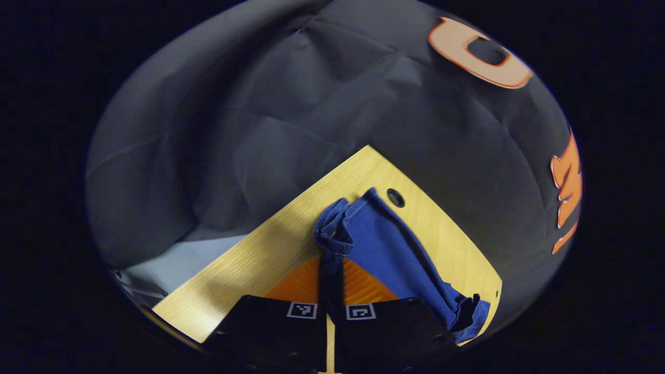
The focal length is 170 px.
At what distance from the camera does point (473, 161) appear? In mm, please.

The camera is 197 mm from point (473, 161).

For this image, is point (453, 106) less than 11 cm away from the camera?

nope

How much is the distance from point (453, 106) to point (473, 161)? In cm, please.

They're about 10.5 cm apart.

